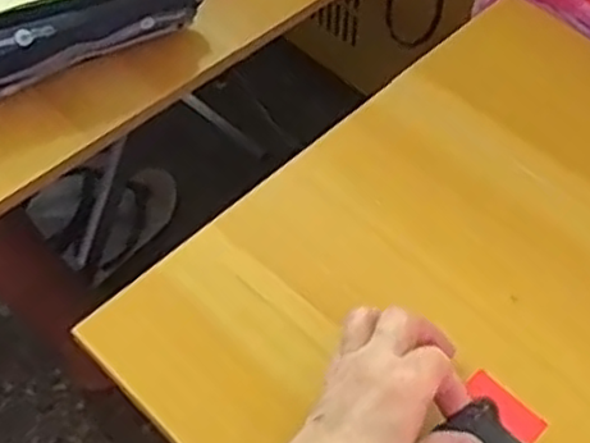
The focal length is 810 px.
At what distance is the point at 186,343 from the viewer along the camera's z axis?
0.55m

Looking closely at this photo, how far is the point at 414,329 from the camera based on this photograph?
0.46m

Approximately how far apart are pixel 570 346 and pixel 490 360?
0.05 meters

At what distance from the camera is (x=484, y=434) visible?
460mm

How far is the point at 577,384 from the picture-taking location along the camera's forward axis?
1.627ft

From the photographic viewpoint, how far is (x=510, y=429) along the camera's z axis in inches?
18.47

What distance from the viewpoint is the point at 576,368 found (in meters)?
0.50

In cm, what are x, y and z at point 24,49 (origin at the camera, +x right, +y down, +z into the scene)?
(-21.9, -14.2, 66.7)

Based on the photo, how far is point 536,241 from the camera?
51.1 centimetres

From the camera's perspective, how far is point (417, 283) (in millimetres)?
524

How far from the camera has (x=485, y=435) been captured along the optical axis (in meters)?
0.46

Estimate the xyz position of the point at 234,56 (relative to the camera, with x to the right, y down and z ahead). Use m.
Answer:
(-0.054, -0.151, 0.734)

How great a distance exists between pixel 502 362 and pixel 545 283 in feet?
0.18

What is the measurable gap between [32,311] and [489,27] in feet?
2.53

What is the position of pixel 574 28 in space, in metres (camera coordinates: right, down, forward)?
(0.241, -0.166, 0.672)
